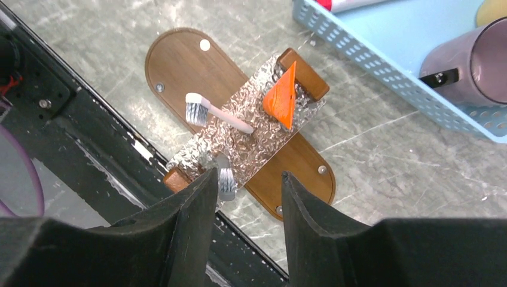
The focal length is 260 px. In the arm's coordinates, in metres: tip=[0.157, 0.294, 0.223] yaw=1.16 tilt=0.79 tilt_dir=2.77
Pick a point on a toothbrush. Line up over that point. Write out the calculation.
Toothbrush: at (199, 107)
Going straight down, the gripper lands at: (258, 150)
Gap right in the image ≈ -0.029 m
Gap up in the image ≈ 0.039 m
Image right, in the arm's axes = (cos(yaw), sin(yaw)) = (cos(1.16), sin(1.16)) = (0.399, 0.917)
Image up, in the arm's axes = (-sin(yaw), cos(yaw)) = (-0.917, 0.399)
Move = gap right · image right + gap up · image up = -0.029 · (0.399, 0.917) + 0.039 · (-0.917, 0.399) = (-0.047, -0.011) m
New position = tip + move = (0.157, 0.294) + (-0.047, -0.011) = (0.110, 0.283) m
Distance to move = √((-0.047)² + (-0.011)²) = 0.048 m
Lined up already (within 0.02 m)? 0.048 ≥ 0.02, so no
